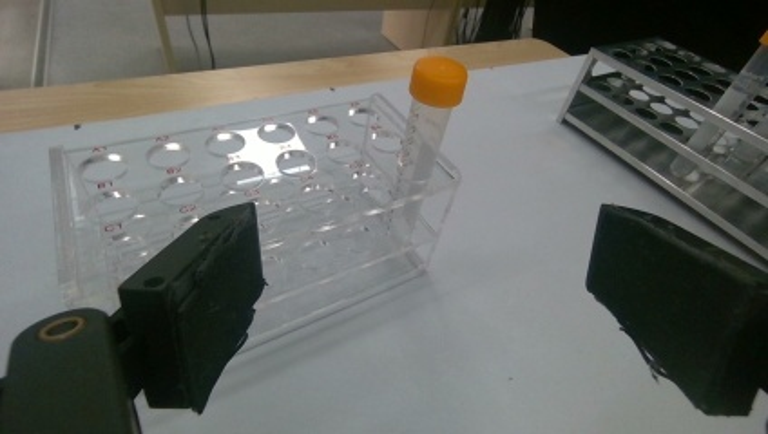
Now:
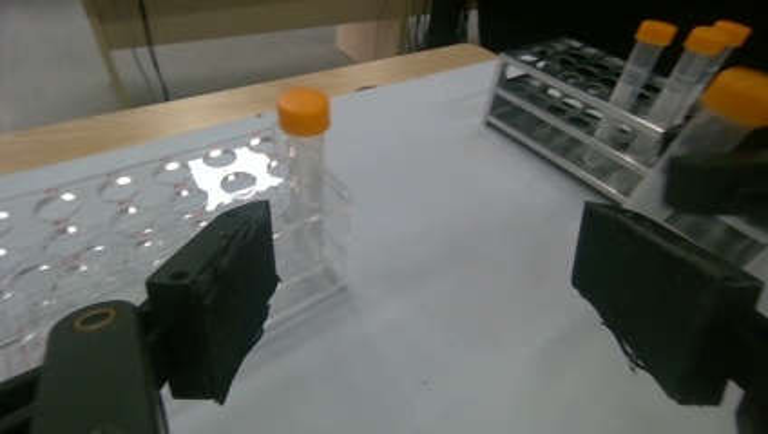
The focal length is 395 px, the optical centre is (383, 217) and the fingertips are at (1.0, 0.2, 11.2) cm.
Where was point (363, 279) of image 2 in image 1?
[444, 266]
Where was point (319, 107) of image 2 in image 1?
[459, 78]
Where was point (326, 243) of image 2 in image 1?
[418, 225]
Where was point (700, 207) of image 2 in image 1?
out of view
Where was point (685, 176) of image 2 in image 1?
out of view
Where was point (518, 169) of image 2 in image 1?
[596, 171]
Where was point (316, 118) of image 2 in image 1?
[454, 89]
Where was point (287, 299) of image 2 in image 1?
[365, 279]
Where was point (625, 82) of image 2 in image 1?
[737, 89]
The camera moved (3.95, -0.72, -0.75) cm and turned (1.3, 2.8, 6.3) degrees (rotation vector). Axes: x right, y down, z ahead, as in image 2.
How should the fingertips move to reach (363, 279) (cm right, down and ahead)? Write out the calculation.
Match in image 1: (444, 266)
Lens distortion: small
Corrected for the turn = (444, 266) rotated by (-1.3, -2.8, -6.3) degrees = (430, 269)
Shift in x = 430 − 363 = 67 px
Pixels from centre = 430 − 383 = 47 px
Depth = (focal length × move right − pixels from centre × move ahead) ÷ shift = (395 × 3.95 − 47 × (-0.75)) ÷ 67 = (1560.25 − (-35.25)) ÷ 67 = 1595.5 ÷ 67 = 23.8 cm
Right of the camera = (x − centre x) × depth ÷ focal length = (363 − 383) × 23.8 ÷ 395 = -1.2 cm
Down from the camera = (y − centre y) × depth ÷ focal length = (279 − 217) × 23.8 ÷ 395 = 3.7 cm
Offset = (right, down, depth) − fingertips = (-1.2, 3.7, 23.8) − (1.0, 0.2, 11.2) = (-2.2, 3.5, 12.6) cm
Would closing now pinch that exact spot? no
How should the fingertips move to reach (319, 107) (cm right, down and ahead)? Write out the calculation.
Match in image 1: (459, 78)
Lens distortion: small
Corrected for the turn = (459, 78) rotated by (-1.3, -2.8, -6.3) degrees = (424, 83)
Shift in x = 424 − 319 = 105 px
Pixels from centre = 424 − 383 = 41 px
Depth = (focal length × move right − pixels from centre × move ahead) ÷ shift = (395 × 3.95 − 41 × (-0.75)) ÷ 105 = (1560.25 − (-30.75)) ÷ 105 = 1591 ÷ 105 = 15.2 cm
Right of the camera = (x − centre x) × depth ÷ focal length = (319 − 383) × 15.2 ÷ 395 = -2.5 cm
Down from the camera = (y − centre y) × depth ÷ focal length = (107 − 217) × 15.2 ÷ 395 = -4.2 cm
Offset = (right, down, depth) − fingertips = (-2.5, -4.2, 15.2) − (1.0, 0.2, 11.2) = (-3.5, -4.4, 4.0) cm
Would closing now pinch that exact spot? no
